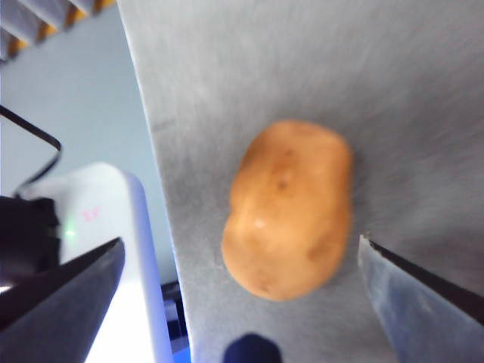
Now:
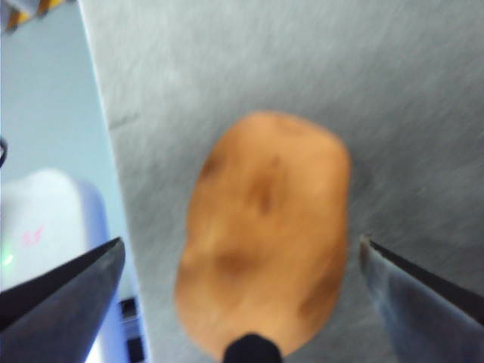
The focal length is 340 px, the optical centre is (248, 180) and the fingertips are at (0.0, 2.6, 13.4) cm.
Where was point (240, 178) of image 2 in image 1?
[265, 166]
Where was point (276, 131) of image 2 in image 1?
[292, 133]
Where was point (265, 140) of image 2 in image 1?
[284, 139]
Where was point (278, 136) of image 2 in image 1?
[294, 136]
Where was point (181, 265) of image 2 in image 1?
[225, 229]
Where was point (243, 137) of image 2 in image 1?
[268, 138]
